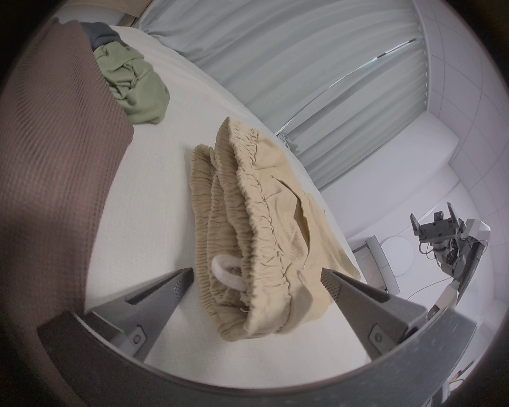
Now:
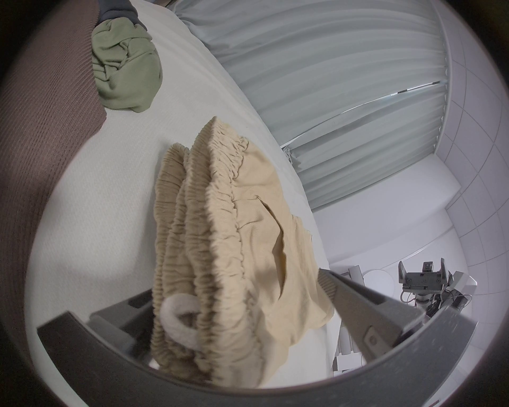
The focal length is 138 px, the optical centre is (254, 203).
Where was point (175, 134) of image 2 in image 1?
[191, 138]
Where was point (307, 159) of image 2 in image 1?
[303, 140]
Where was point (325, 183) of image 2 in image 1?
[325, 161]
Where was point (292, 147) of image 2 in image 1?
[286, 132]
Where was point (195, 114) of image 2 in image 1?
[200, 119]
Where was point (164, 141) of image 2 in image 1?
[185, 146]
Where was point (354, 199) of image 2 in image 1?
[357, 171]
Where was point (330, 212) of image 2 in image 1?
[336, 188]
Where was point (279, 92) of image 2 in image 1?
[262, 81]
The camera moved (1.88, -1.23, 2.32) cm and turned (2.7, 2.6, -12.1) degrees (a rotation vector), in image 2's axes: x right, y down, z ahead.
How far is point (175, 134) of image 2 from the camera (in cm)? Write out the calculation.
Match in image 1: (191, 138)
Lens distortion: too large to triangulate
Estimated depth: about 12.3 cm
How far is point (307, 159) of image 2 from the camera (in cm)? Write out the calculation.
Match in image 1: (303, 140)
Lens distortion: too large to triangulate
Estimated depth: about 136.6 cm
